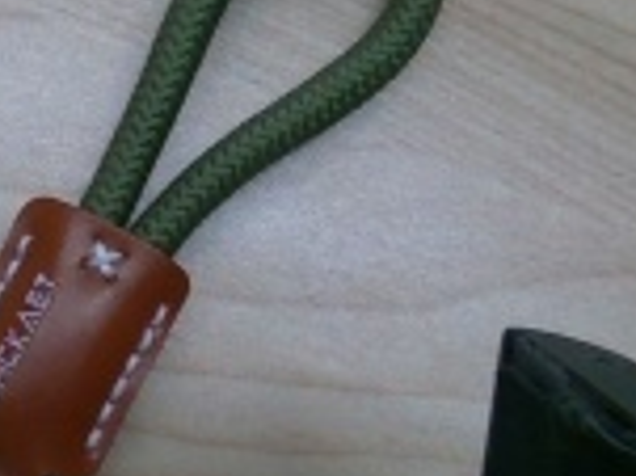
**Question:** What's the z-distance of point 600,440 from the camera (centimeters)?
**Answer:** Somewhere near 8.1 centimeters.

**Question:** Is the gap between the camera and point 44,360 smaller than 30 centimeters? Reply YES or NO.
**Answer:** YES

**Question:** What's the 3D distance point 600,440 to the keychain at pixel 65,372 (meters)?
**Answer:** About 0.063 meters apart.

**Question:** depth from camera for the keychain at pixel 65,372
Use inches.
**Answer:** The keychain at pixel 65,372 sits about 4.4 inches away.

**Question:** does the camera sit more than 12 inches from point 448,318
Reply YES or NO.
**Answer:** NO

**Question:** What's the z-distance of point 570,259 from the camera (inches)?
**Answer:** Roughly 5.8 inches.

